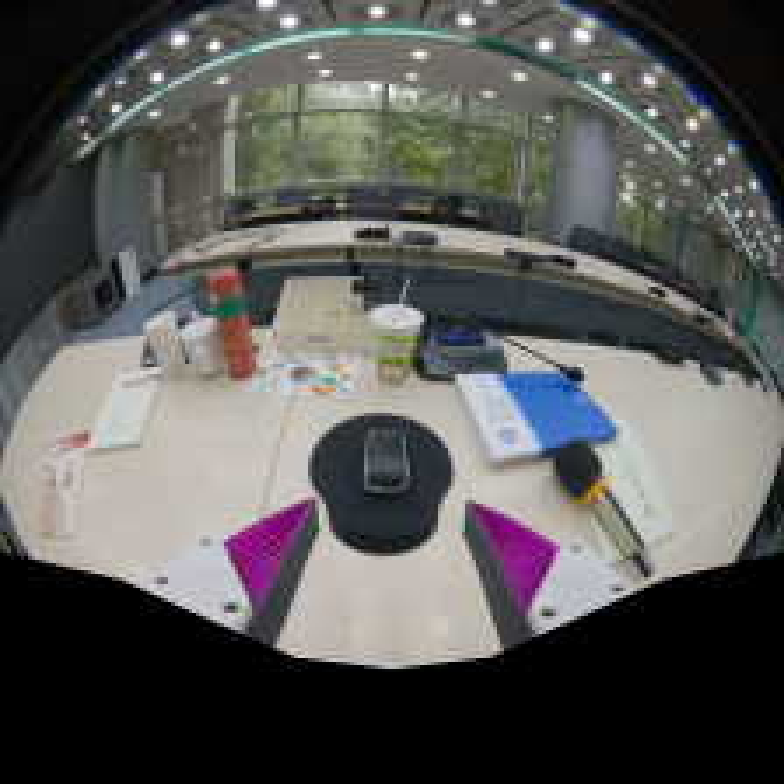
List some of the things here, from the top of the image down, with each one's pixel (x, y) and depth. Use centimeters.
- black conference microphone: [526, 260]; 150.6 cm
- red bottle: [225, 285]; 45.4 cm
- beige storage box: [313, 313]; 65.8 cm
- plastic drink cup: [393, 327]; 49.2 cm
- white cup: [162, 330]; 48.4 cm
- white cup: [197, 337]; 49.9 cm
- colorful sticker sheet: [316, 376]; 59.7 cm
- black conference microphone: [575, 376]; 56.2 cm
- blue and white book: [519, 414]; 50.1 cm
- black conference microphone: [579, 467]; 36.8 cm
- black mouse pad: [383, 526]; 35.4 cm

